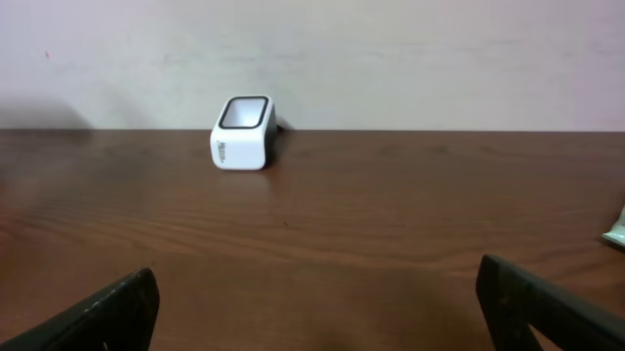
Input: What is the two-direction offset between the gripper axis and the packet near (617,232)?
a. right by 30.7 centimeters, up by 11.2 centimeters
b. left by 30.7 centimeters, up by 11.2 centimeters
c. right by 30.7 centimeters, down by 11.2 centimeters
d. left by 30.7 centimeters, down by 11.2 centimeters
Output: c. right by 30.7 centimeters, down by 11.2 centimeters
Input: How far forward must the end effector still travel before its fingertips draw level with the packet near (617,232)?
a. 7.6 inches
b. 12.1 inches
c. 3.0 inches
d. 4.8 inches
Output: a. 7.6 inches
